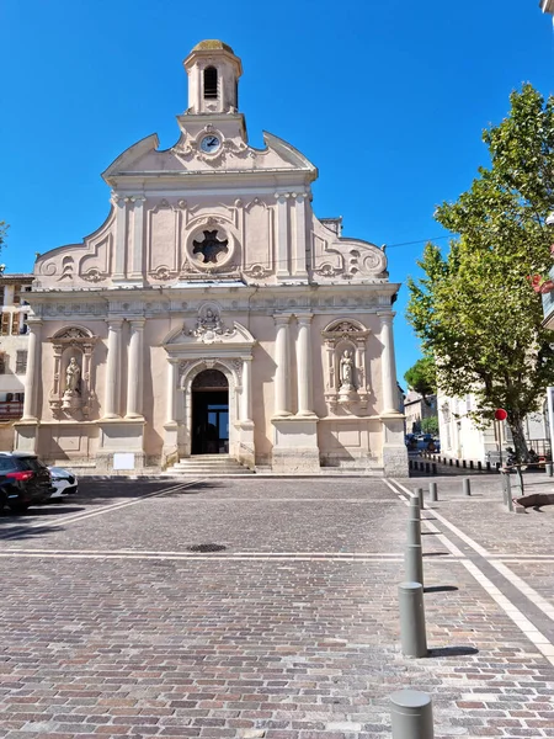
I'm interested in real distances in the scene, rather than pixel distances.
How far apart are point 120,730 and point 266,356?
951 inches

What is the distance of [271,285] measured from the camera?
27.7 metres

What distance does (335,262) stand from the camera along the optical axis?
28203mm

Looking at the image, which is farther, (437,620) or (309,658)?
(437,620)

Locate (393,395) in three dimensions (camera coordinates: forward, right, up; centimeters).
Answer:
(2655, 548, -125)

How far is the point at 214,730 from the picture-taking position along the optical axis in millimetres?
3350

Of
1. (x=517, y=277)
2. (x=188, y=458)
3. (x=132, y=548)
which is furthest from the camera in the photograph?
(x=188, y=458)

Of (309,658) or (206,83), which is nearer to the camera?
(309,658)

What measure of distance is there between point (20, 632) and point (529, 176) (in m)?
18.0

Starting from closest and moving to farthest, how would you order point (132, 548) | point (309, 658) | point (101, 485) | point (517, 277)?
1. point (309, 658)
2. point (132, 548)
3. point (517, 277)
4. point (101, 485)

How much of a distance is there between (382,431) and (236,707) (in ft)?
76.3

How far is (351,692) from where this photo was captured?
3.83 meters

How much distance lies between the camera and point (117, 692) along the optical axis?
3863 mm

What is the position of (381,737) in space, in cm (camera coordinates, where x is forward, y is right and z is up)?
(326, 60, -212)

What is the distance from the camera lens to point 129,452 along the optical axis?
26406 millimetres

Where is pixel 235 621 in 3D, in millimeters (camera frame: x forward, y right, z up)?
(5371, -393, -2397)

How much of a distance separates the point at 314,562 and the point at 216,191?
80.9ft

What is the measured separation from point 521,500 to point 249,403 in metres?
15.5

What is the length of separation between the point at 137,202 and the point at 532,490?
22.8 meters

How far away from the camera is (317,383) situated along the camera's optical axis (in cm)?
2714

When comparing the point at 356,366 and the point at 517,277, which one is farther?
the point at 356,366

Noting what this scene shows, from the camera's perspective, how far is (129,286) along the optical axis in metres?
28.0

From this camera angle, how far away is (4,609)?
19.2 ft
